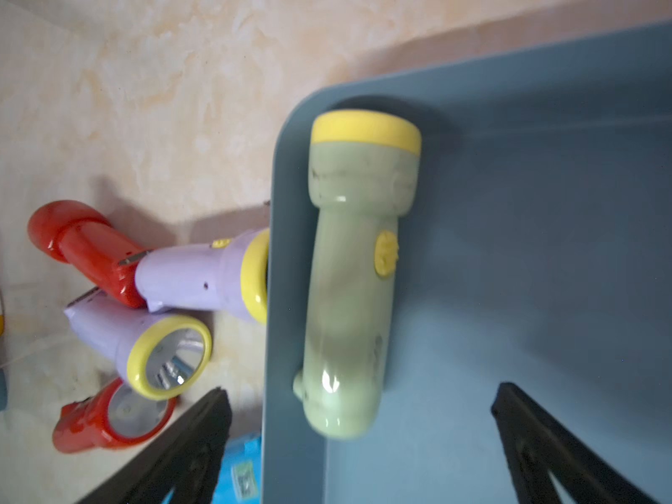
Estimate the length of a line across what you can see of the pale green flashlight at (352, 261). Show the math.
Real span ≈ 11.8 cm
Edge pixels: (334, 438), (369, 110)
Span in the image = sqrt((369 - 334)^2 + (438 - 110)^2) = 330 px
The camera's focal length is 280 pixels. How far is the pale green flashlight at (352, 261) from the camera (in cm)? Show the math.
Depth = focal length * real span / span in the image = 280 * 11.8 / 330 = 10.0 cm
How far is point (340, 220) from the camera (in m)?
0.108
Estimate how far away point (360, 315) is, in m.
0.111
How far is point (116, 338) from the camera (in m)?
0.181
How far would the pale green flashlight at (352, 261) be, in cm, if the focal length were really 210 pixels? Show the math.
Depth = focal length * real span / span in the image = 210 * 11.8 / 330 = 7.5 cm
